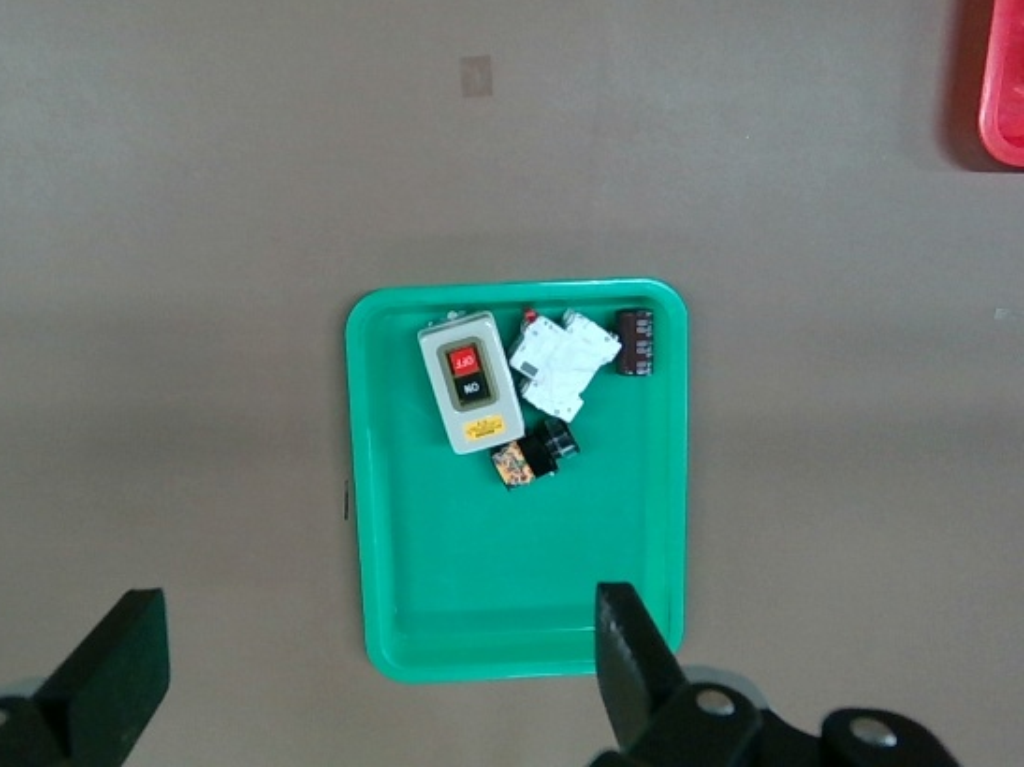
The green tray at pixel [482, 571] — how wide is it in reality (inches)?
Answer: 10.4 in
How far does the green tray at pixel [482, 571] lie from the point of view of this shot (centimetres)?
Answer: 61.6 cm
